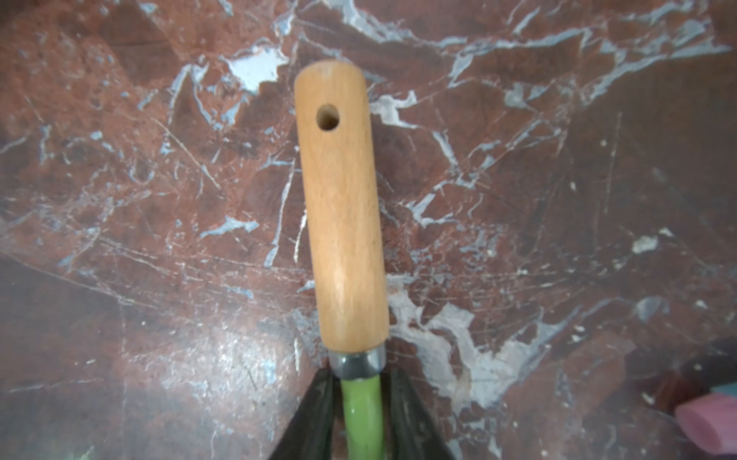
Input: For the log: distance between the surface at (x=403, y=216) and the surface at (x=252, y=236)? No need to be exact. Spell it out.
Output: Six centimetres
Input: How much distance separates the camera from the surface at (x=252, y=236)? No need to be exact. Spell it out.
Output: Ten centimetres
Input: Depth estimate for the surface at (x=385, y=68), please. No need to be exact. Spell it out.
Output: Ten centimetres
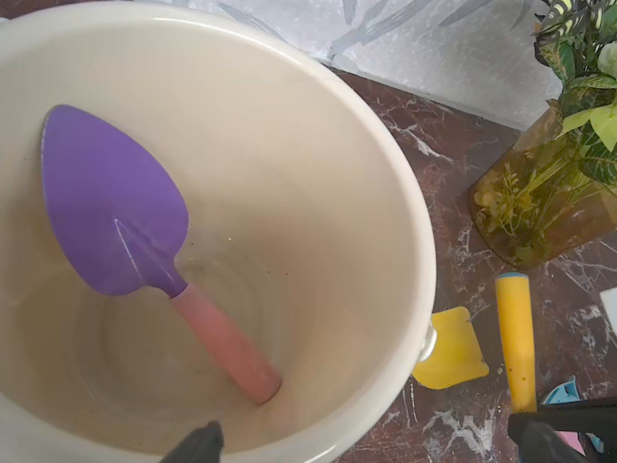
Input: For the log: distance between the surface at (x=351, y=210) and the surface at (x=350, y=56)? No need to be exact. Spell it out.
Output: Thirty-nine centimetres
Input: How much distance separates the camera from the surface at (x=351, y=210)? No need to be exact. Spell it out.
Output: Twenty-six centimetres
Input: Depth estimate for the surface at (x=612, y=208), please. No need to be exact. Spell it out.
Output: Thirty-nine centimetres
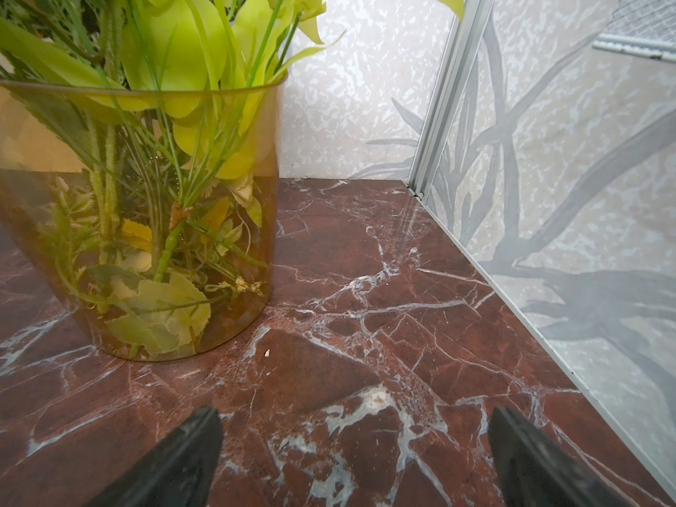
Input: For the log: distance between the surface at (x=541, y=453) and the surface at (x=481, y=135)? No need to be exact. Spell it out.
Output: Forty-three centimetres
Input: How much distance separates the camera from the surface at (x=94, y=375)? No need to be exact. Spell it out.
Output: Nineteen centimetres
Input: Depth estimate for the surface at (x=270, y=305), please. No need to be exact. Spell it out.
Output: Twenty-six centimetres
